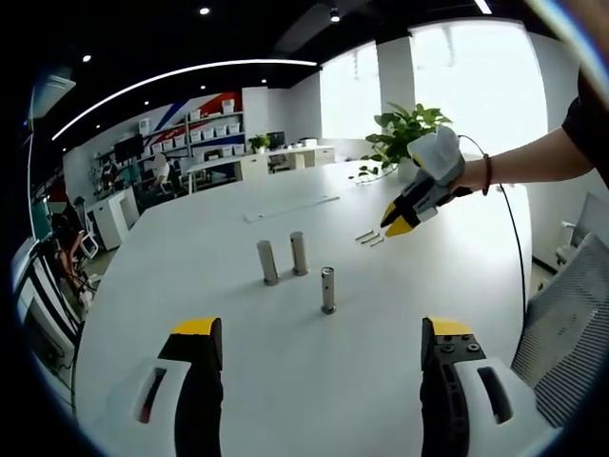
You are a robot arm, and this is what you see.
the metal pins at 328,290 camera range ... 217 mm.
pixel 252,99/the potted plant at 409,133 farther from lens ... Pixel 252,99.
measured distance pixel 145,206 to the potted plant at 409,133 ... 4244 mm.
